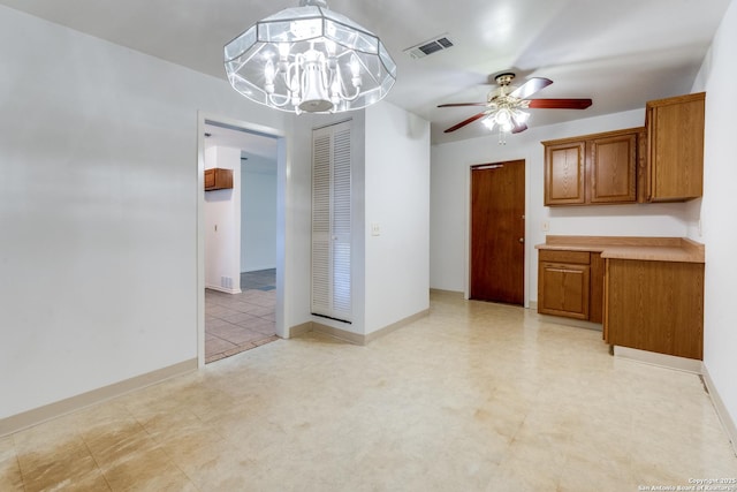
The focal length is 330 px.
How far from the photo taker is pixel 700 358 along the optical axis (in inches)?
104

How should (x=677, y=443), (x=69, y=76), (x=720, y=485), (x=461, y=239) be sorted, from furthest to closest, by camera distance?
(x=461, y=239), (x=69, y=76), (x=677, y=443), (x=720, y=485)

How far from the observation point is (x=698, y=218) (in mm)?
2973

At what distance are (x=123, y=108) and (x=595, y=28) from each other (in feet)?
10.9

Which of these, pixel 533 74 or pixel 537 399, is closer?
pixel 537 399

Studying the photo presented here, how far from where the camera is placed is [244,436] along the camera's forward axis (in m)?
1.93

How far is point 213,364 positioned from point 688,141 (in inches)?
175

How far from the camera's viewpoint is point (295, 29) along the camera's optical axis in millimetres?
1309

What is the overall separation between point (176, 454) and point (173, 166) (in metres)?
2.03

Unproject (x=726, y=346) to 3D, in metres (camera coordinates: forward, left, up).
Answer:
(1.99, -2.14, -0.60)

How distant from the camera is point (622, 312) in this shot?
295 centimetres

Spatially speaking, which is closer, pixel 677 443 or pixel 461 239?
pixel 677 443

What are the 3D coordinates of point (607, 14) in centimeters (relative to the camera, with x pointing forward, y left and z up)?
(210, -150, 146)

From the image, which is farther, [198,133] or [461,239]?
[461,239]

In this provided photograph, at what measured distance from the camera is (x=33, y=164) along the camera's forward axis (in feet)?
6.77

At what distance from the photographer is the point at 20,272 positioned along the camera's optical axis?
6.63 ft

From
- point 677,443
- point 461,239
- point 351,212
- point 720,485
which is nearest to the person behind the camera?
point 720,485

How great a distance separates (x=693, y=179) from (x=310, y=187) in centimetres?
350

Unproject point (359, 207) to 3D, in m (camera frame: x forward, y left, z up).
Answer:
(3.37, 0.09, 0.38)

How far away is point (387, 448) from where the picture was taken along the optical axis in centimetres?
181

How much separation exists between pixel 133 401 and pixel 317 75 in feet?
8.09

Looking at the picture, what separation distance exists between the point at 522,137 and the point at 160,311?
4850 mm

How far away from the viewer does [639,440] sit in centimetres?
185
